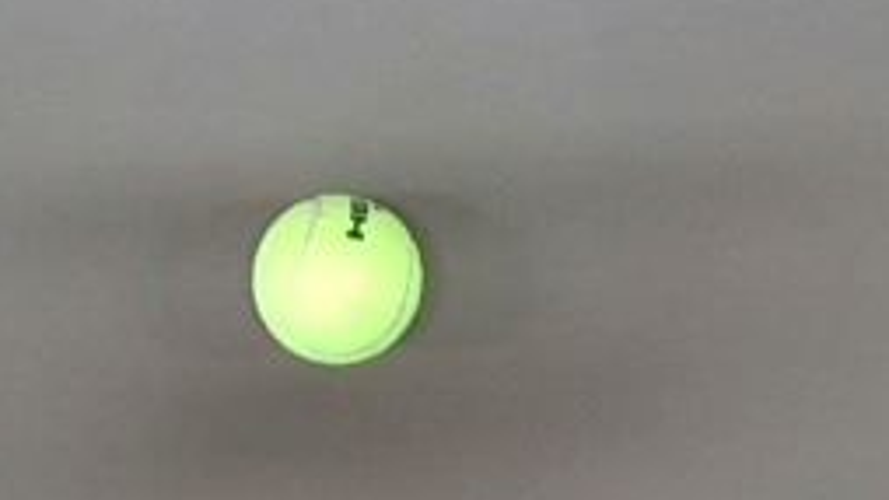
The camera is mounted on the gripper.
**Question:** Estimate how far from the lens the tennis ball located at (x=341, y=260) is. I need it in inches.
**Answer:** 19.5 in

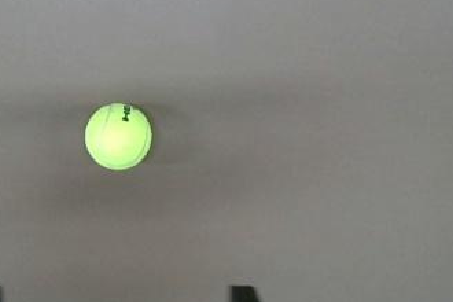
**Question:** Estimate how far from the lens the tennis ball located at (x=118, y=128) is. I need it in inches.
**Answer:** 19.5 in

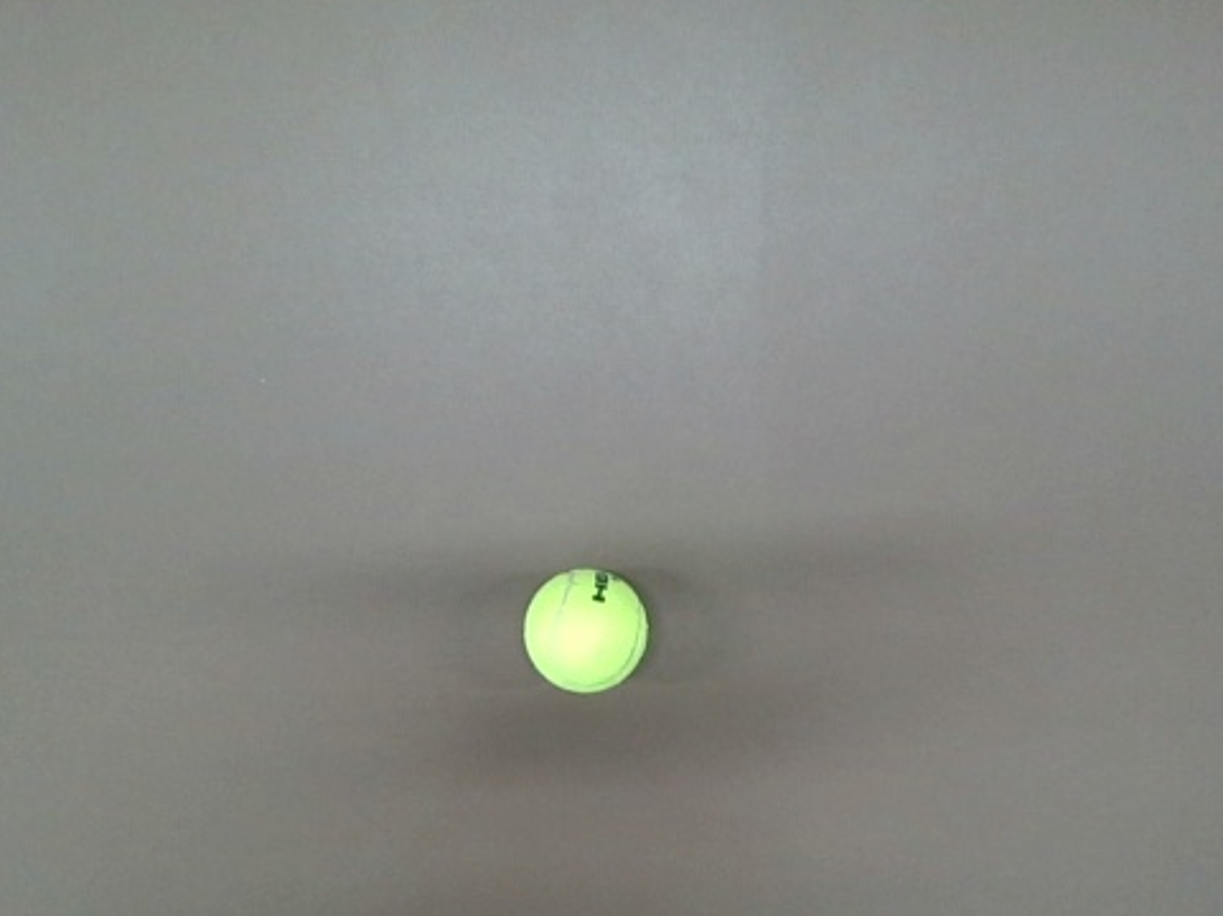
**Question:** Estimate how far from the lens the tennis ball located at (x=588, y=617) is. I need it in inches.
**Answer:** 19.5 in

